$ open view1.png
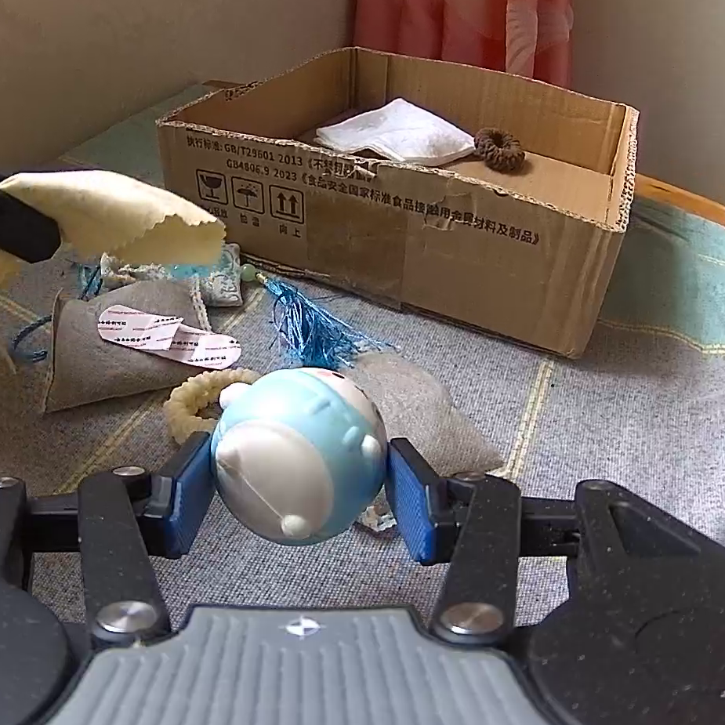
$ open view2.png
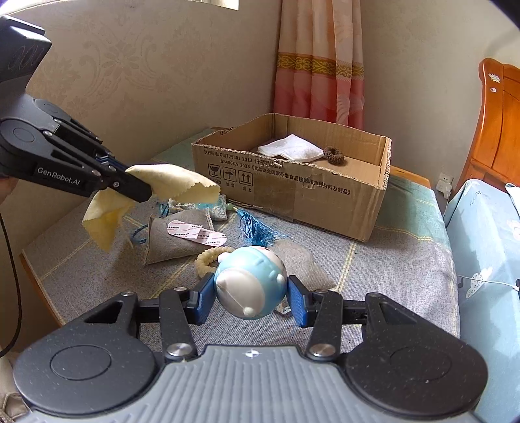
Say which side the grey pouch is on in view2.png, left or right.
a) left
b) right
a
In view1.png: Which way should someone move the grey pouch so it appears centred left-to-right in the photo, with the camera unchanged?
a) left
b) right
b
